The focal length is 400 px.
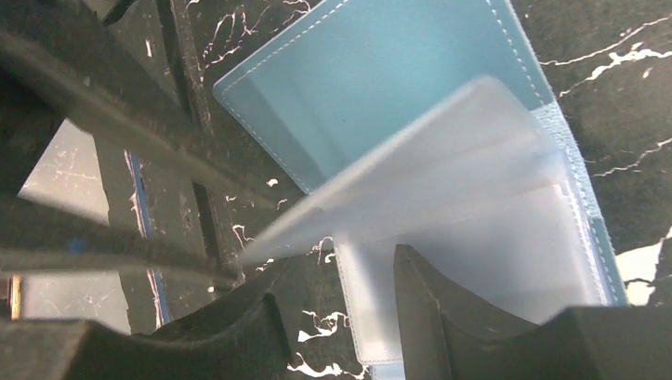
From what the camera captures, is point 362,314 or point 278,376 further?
point 362,314

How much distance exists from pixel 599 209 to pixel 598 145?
0.020 m

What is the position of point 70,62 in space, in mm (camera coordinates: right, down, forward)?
(-61, -29, 95)

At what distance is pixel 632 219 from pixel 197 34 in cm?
23.9

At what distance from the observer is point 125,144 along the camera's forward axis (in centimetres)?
12.7

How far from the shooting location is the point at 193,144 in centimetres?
11.8

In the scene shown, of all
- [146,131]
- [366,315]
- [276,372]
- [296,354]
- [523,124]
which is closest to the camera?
[276,372]

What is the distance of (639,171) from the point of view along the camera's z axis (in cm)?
11.4

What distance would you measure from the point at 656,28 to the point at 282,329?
13.1 cm

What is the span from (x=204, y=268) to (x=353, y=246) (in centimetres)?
7.0

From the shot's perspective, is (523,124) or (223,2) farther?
(223,2)

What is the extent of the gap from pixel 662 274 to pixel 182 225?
25.7 cm

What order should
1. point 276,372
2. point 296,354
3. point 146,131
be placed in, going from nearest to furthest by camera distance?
point 276,372 → point 146,131 → point 296,354

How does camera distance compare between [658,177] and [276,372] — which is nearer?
[276,372]

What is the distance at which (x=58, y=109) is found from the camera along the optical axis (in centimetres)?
12.1

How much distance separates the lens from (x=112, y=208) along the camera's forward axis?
1.081 feet

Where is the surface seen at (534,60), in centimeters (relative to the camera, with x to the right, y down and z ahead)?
(6.4, -4.2, 12.8)

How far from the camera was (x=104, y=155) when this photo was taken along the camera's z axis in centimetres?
33.2

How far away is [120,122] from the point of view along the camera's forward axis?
0.109 metres

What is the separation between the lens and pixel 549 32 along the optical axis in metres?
0.127

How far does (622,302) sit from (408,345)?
70mm

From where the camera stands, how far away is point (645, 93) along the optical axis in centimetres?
11.2

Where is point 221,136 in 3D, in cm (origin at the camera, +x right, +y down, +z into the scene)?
(-6.6, -3.1, 23.9)
